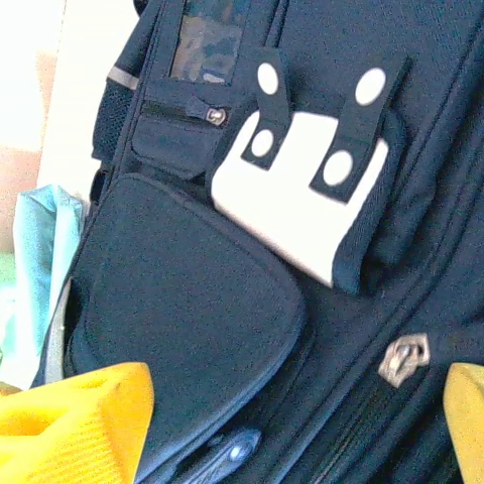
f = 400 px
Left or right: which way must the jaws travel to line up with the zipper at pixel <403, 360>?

Right, that's it.

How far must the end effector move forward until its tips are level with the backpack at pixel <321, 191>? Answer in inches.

The backpack at pixel <321, 191> is 3.4 in ahead.

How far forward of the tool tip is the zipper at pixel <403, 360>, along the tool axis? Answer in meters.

Approx. 0.029 m.

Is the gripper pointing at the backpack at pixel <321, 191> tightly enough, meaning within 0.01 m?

no

